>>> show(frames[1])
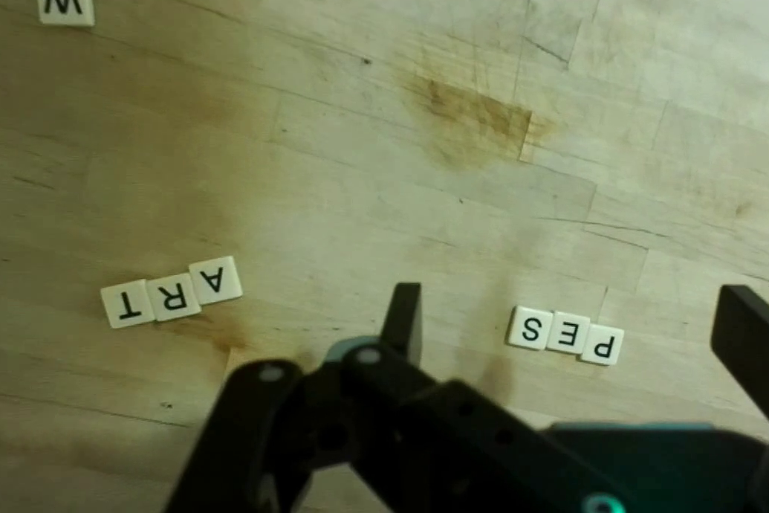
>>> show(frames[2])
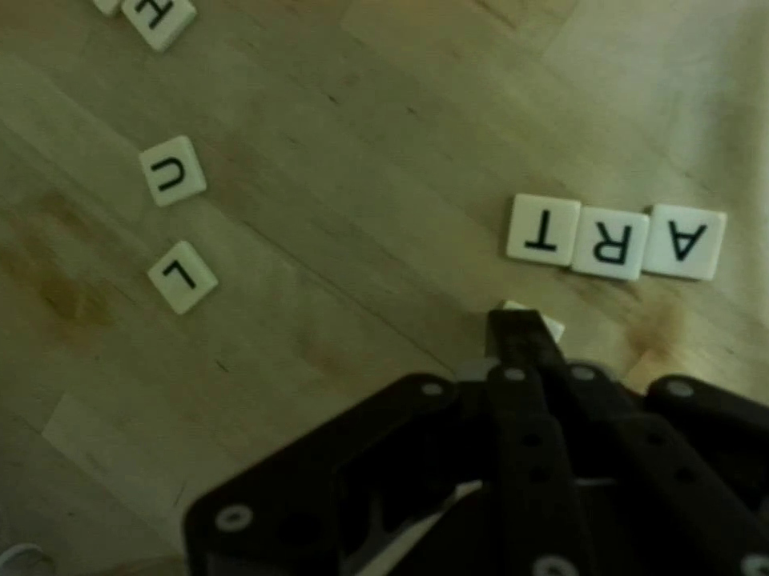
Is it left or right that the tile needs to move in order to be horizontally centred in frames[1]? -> right
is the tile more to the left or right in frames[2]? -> right
